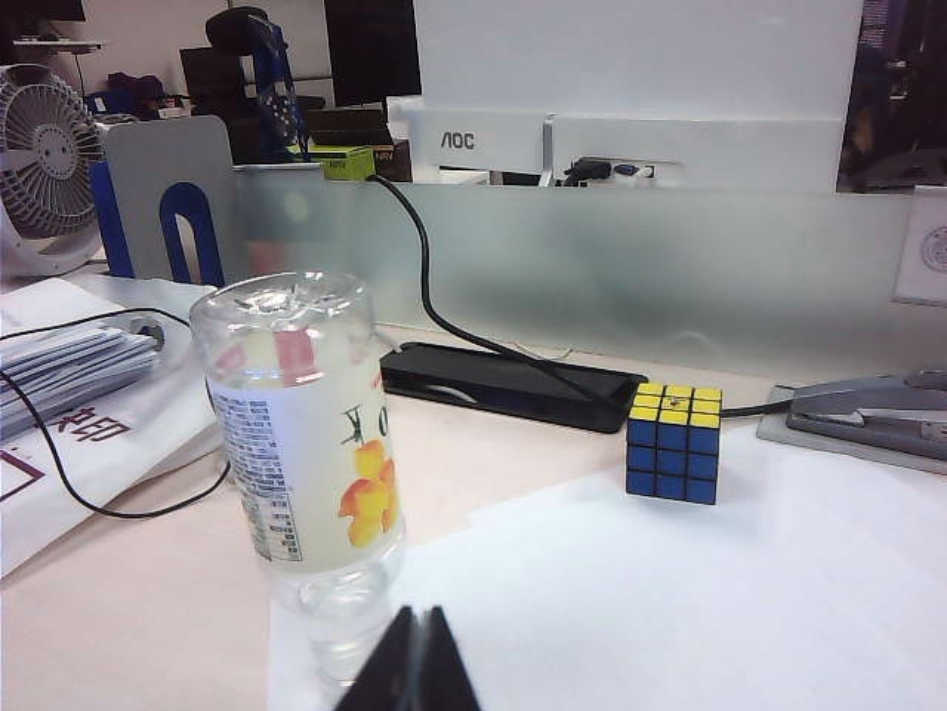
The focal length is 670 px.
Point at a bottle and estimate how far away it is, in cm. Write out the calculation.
Position in the image: (287, 344)
Opposite edges: (243, 502), (392, 459)
Apparent span = √((392 − 243)² + (502 − 459)²) = 155 px
Actual span ≈ 5.9 cm
Distance = focal length × actual span ÷ apparent span = 670 × 5.9 ÷ 155 = 25.5 cm
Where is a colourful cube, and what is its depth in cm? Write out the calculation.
Position in the image: (672, 462)
Opposite edges: (668, 498), (677, 386)
Apparent span = √((677 − 668)² + (498 − 386)²) = 112 px
Actual span ≈ 7.7 cm
Distance = focal length × actual span ÷ apparent span = 670 × 7.7 ÷ 112 = 46.1 cm
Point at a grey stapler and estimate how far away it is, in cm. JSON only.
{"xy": [892, 414], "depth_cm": 48.0}
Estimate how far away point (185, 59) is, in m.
3.923
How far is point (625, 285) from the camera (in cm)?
64.2
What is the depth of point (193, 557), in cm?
42.3
